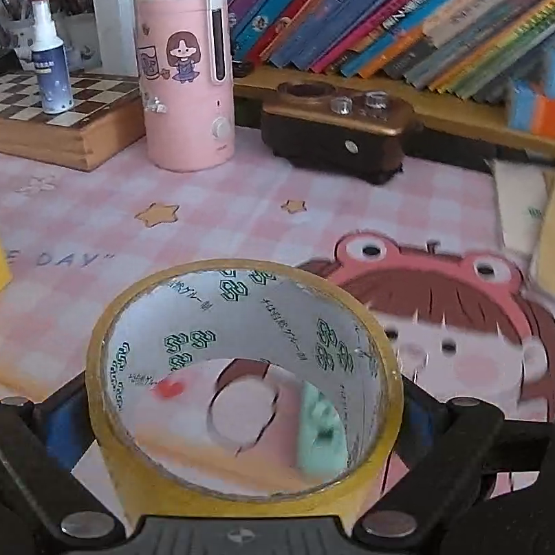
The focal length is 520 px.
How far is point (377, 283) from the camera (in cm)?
33.1
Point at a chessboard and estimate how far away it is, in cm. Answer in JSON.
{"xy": [2, 117], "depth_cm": 49.4}
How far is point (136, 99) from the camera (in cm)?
50.9
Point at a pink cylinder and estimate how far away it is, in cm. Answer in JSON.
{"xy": [181, 24], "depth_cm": 38.2}
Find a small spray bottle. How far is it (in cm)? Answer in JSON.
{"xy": [48, 52], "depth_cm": 44.4}
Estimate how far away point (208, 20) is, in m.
0.384
